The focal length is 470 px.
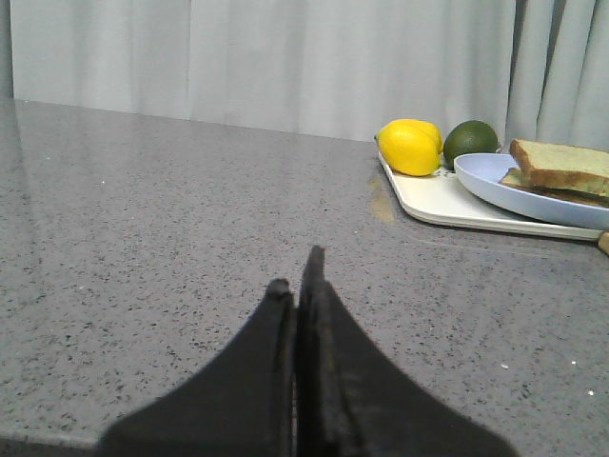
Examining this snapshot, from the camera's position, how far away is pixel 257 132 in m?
0.759

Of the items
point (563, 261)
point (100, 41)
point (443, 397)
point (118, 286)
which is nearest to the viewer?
point (443, 397)

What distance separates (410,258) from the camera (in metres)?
0.375

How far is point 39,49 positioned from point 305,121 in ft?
1.442

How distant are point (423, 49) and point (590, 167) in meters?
0.343

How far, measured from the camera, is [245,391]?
0.064 metres

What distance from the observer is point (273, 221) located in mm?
420

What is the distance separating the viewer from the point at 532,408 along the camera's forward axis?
23.0cm

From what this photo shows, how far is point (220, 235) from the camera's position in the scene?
379 millimetres

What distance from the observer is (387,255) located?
0.376 metres

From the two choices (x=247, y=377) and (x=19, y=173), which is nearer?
(x=247, y=377)

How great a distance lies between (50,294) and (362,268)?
0.206 metres

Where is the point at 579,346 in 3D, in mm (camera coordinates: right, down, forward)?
(167, 84, 286)

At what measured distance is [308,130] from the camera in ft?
2.588

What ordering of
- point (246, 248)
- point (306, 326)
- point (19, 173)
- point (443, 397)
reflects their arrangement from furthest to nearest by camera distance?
point (19, 173)
point (246, 248)
point (443, 397)
point (306, 326)

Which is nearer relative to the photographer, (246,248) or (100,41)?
(246,248)

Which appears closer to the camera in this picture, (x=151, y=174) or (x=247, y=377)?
(x=247, y=377)

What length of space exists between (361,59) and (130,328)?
0.599m

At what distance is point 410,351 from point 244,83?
0.591 m

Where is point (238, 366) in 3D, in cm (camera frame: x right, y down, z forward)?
(-1.0, 2.4, 7.2)

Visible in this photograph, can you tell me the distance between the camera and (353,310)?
29.5 centimetres

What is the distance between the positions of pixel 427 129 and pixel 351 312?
1.292 ft

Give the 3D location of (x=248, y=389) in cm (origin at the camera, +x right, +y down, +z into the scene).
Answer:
(-0.8, 2.5, 6.4)
